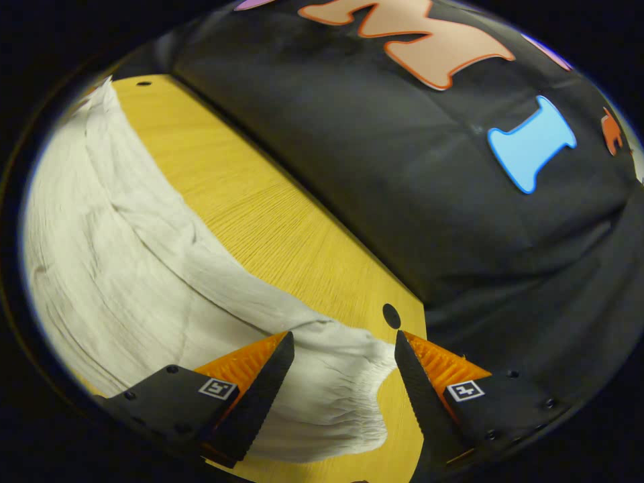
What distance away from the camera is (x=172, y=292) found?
5.52 inches

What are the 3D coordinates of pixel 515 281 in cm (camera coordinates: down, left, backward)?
(12.2, -52.1, -39.7)

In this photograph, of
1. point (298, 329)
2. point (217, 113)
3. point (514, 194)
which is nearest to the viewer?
point (298, 329)

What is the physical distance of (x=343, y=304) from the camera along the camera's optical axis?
29.7 cm

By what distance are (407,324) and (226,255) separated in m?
0.381

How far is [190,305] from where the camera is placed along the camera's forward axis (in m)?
0.146

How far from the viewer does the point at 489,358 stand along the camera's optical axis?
394mm

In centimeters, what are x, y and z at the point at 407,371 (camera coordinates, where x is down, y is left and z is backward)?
(8.6, -4.7, -9.6)

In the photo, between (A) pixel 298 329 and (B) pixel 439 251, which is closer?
(A) pixel 298 329

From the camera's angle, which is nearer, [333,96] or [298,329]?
[298,329]

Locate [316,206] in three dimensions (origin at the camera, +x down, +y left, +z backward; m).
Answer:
(-0.078, 0.011, -0.425)

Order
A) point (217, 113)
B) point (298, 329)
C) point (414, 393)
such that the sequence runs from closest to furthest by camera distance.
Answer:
point (414, 393) < point (298, 329) < point (217, 113)

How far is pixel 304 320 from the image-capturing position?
0.204m

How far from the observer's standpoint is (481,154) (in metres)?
0.266

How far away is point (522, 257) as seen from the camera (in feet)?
1.129

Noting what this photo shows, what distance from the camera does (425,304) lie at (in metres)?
0.521

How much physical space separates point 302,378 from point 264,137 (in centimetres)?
45.9

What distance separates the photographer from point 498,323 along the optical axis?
453 millimetres

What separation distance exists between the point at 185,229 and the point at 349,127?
0.309 m

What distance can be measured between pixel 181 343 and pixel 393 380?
290 millimetres

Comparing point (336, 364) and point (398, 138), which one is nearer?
point (336, 364)

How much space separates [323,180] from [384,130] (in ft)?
0.506

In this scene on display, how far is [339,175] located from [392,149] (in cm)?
10.8
